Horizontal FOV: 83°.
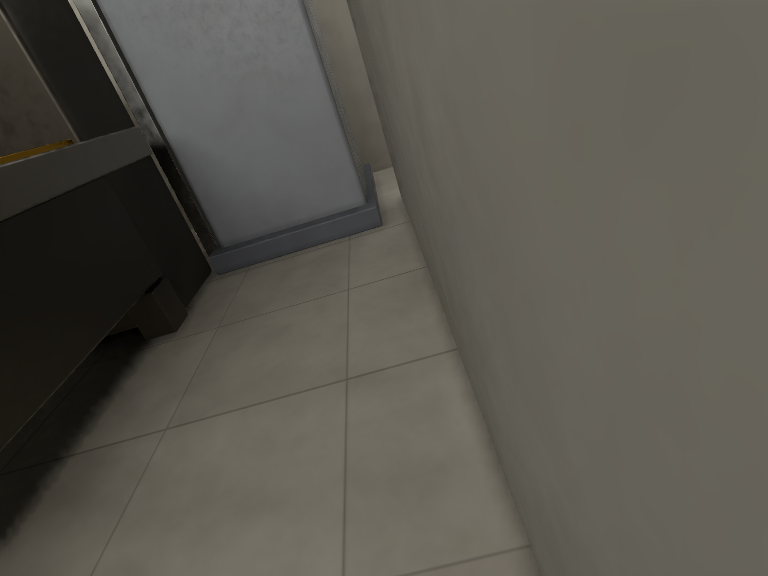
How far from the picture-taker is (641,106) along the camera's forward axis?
0.105 m

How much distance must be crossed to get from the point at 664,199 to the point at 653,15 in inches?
1.61

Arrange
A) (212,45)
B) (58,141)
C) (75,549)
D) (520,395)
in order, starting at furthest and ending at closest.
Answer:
(212,45)
(58,141)
(75,549)
(520,395)

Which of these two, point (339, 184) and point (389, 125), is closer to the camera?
point (389, 125)

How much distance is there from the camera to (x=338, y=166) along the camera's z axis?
7.717ft

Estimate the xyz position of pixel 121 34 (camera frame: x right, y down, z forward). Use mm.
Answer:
(-1222, -1180, 2014)

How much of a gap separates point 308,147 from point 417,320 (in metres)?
1.283

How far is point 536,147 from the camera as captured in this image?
182mm

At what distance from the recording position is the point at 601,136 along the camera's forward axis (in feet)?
0.419

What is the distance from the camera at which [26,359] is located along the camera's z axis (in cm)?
124.6

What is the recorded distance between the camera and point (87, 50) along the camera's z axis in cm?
196.6

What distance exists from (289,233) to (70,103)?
1.086 meters

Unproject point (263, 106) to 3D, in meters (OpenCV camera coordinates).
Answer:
(-0.611, -0.920, 2.192)

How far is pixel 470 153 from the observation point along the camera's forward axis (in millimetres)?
316

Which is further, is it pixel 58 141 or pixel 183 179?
pixel 183 179

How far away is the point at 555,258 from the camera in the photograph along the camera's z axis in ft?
0.652

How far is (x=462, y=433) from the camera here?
102.3 centimetres

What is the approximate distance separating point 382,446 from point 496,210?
89.1 cm

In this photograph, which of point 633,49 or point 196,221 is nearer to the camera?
point 633,49

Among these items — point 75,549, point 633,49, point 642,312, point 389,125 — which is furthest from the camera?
point 389,125

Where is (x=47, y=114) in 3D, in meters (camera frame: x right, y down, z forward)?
(-1.322, -0.682, 1.700)

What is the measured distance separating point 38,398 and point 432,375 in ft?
3.731

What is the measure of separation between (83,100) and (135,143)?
25.5 centimetres
